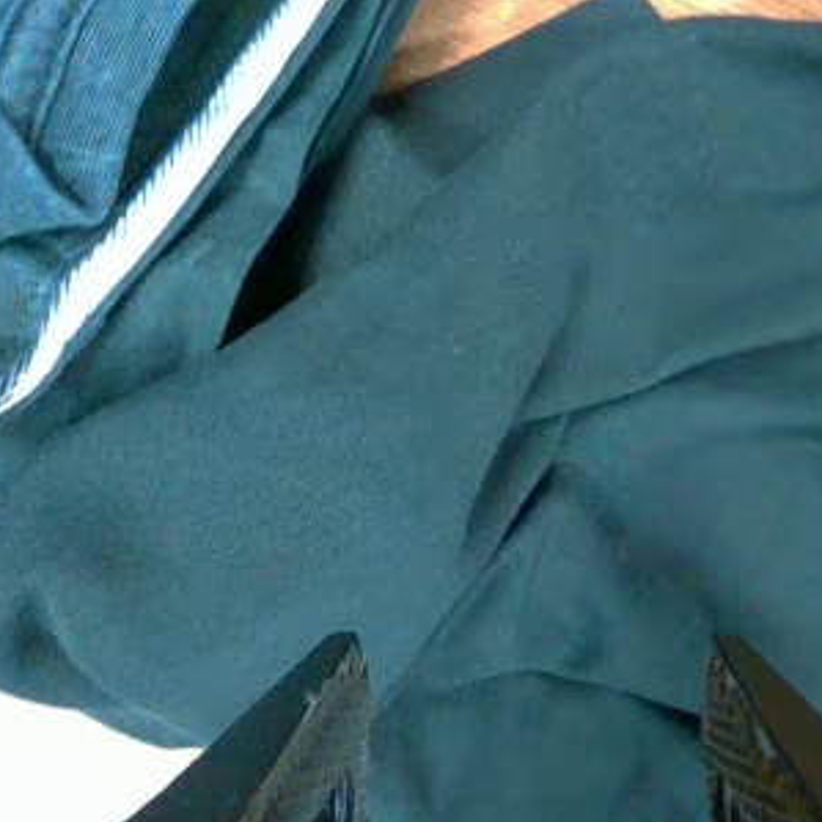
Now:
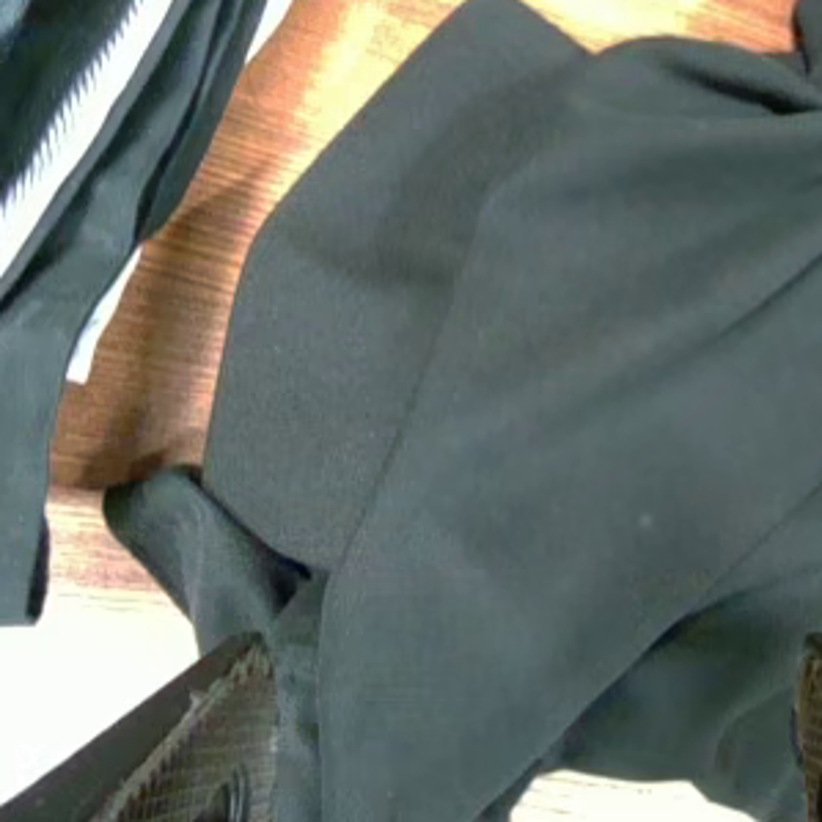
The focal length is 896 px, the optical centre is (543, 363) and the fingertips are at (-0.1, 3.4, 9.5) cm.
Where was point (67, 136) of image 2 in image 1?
[244, 82]
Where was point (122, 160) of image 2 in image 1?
[292, 111]
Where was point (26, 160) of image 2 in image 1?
[202, 103]
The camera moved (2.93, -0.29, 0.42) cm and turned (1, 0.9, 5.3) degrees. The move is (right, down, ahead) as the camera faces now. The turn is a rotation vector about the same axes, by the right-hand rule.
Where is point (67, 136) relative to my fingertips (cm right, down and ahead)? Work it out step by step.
In image 1: (244, 82)
Lens distortion: small
Without the rotation = (244, 82) rotated by (-1, -0.9, -5.3) degrees = (206, 127)
Disparity in x = 206 - 67 = 139 px
Pixels from centre = 206 - 543 = -337 px
Depth = (focal length * move right - pixels from centre * move ahead) / disparity = (896 * 2.93 - (-337) * 0.42) / 139 = (2625.28 - (-141.54)) / 139 = 2766.82 / 139 = 19.9 cm
Right of the camera = (x - centre x) * depth / focal length = (67 - 543) * 19.9 / 896 = -10.6 cm
Down from the camera = (y - centre y) * depth / focal length = (136 - 363) * 19.9 / 896 = -5.0 cm
From the fingertips = (right, down, depth) - fingertips = (-10.6, -5.0, 19.9) - (-0.1, 3.4, 9.5) = (-10.5, -8.4, 10.4) cm
Between the fingers? no
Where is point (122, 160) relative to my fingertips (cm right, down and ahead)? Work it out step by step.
In image 1: (292, 111)
Lens distortion: small
Without the rotation = (292, 111) rotated by (-1, -0.9, -5.3) degrees = (256, 151)
Disparity in x = 256 - 122 = 134 px
Pixels from centre = 256 - 543 = -287 px
Depth = (focal length * move right - pixels from centre * move ahead) / disparity = (896 * 2.93 - (-287) * 0.42) / 134 = (2625.28 - (-120.54)) / 134 = 2745.82 / 134 = 20.5 cm
Right of the camera = (x - centre x) * depth / focal length = (122 - 543) * 20.5 / 896 = -9.6 cm
Down from the camera = (y - centre y) * depth / focal length = (160 - 363) * 20.5 / 896 = -4.6 cm
From the fingertips = (right, down, depth) - fingertips = (-9.6, -4.6, 20.5) - (-0.1, 3.4, 9.5) = (-9.5, -8.0, 11.0) cm
Between the fingers? no
